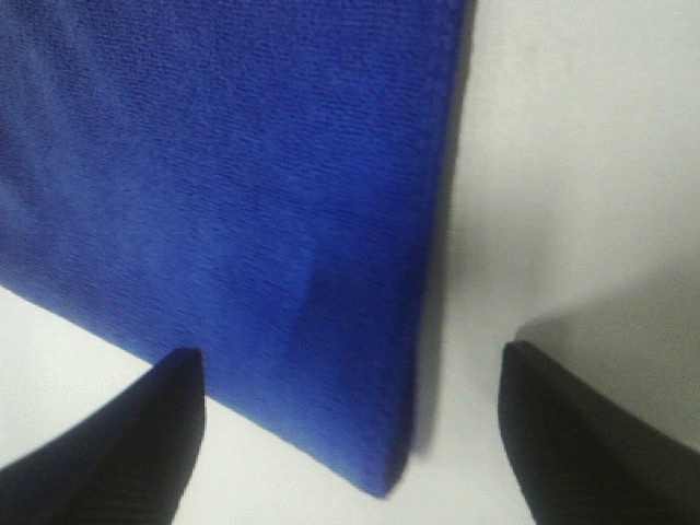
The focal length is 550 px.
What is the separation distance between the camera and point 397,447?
151mm

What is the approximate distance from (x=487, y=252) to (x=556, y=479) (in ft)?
0.169

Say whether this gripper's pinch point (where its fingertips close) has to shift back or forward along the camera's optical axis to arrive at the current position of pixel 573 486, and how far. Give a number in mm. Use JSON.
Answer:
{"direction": "back", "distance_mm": 32}

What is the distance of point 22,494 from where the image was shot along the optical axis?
0.220 feet

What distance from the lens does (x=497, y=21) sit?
0.374ft

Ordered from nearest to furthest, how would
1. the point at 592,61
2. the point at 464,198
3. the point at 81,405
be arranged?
the point at 592,61
the point at 464,198
the point at 81,405

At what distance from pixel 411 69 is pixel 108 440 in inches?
3.53

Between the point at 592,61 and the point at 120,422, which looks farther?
the point at 592,61

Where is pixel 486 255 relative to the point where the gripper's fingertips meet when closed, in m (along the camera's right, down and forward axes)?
(0.032, -0.029, 0.009)

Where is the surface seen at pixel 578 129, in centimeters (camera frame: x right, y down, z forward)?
(4.6, -2.3, 11.2)

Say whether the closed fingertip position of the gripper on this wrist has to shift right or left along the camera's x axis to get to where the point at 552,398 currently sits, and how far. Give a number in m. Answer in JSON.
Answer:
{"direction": "right", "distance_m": 0.035}

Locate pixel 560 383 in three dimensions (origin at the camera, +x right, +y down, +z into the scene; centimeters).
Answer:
(3.7, 2.5, 9.7)

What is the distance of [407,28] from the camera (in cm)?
11.5

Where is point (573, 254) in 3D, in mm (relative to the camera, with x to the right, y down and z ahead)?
(48, 2, 119)

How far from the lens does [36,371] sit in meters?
0.254

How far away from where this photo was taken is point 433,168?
4.82 inches

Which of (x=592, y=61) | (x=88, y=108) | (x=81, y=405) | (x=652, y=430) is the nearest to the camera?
(x=652, y=430)

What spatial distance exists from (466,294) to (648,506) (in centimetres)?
7.0

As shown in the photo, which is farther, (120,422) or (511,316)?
(511,316)

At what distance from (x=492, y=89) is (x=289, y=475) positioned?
0.138m

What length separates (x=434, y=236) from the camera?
0.133 meters

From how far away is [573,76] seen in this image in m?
0.110

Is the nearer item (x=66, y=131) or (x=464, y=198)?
(x=464, y=198)

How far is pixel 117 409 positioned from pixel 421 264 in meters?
0.072

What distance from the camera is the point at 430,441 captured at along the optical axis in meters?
0.151

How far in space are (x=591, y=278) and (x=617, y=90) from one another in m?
0.039

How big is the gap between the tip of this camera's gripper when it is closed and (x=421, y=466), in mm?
50
